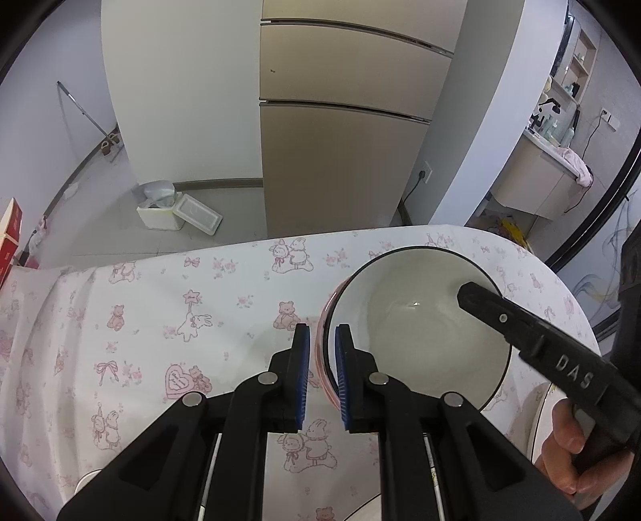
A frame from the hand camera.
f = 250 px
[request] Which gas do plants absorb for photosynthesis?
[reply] Carbon dioxide
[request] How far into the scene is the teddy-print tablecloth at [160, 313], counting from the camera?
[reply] Approx. 201 mm
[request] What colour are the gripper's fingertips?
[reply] Dark blue
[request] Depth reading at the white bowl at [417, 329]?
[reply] Approx. 153 mm
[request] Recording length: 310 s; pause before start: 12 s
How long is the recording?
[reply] The recording is 310 s long.
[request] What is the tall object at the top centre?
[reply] A fridge
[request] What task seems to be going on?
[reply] Handling a bowl with grippers
